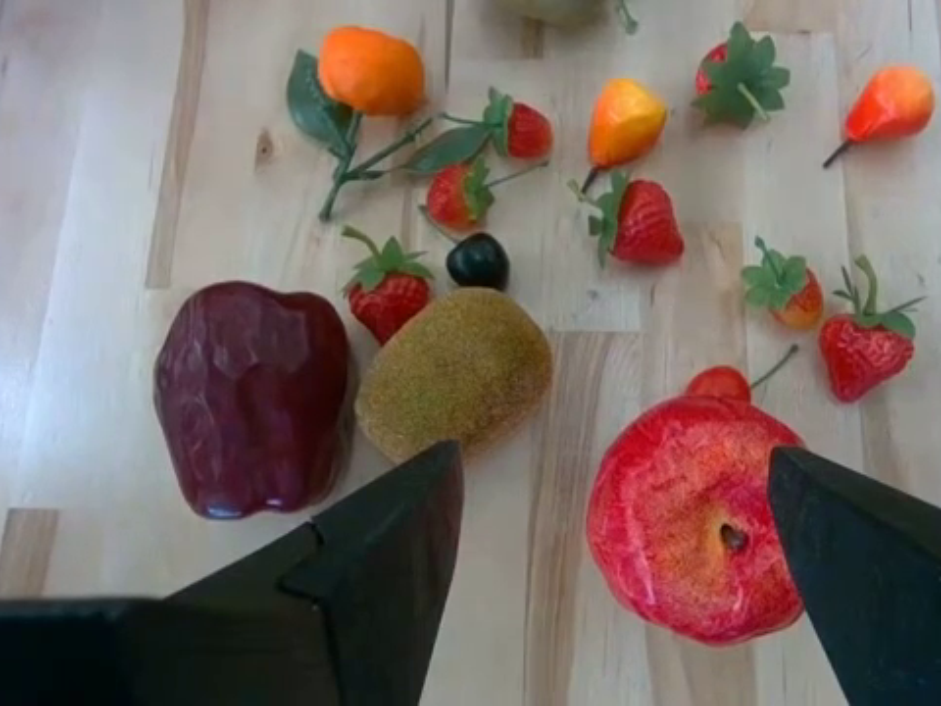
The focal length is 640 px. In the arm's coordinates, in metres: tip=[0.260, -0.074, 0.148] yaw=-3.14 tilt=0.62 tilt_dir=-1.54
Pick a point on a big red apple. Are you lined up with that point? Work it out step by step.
Big red apple: pixel (691, 520)
Where the gripper would land if lowered straight down: (599, 500)
Offset right in the picture ≈ 0.026 m
Offset up in the picture ≈ -0.007 m
Picture right, in the arm's axes = (cos(yaw), sin(yaw)) = (cos(-3.14), sin(-3.14)) = (-1.000, -0.002)
Picture up, in the arm's axes = (-sin(yaw), cos(yaw)) = (0.002, -1.000)
Move = offset right × picture right + offset up × picture up = 0.026 × (-1.000, -0.002) + (-0.007) × (0.002, -1.000) = (-0.026, 0.007) m
Goal = tip + move = (0.260, -0.074) + (-0.026, 0.007) = (0.234, -0.067) m
Length of the move = √((-0.026)² + 0.007²) = 0.027 m
Lined up (within 0.02 m)? 0.027 ≥ 0.02, so no
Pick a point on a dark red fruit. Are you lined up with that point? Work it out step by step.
Dark red fruit: pixel (249, 393)
Where the gripper would land if lowered straight down: (599, 500)
Offset right in the picture ≈ -0.114 m
Offset up in the picture ≈ 0.034 m
Picture right, in the arm's axes = (cos(yaw), sin(yaw)) = (cos(-3.14), sin(-3.14)) = (-1.000, -0.002)
Picture up, in the arm's axes = (-sin(yaw), cos(yaw)) = (0.002, -1.000)
Move = offset right × picture right + offset up × picture up = -0.114 × (-1.000, -0.002) + 0.034 × (0.002, -1.000) = (0.114, -0.034) m
Goal = tip + move = (0.260, -0.074) + (0.114, -0.034) = (0.374, -0.108) m
Length of the move = √(0.114² + (-0.034)²) = 0.119 m
Lined up (within 0.02 m)? 0.119 ≥ 0.02, so no
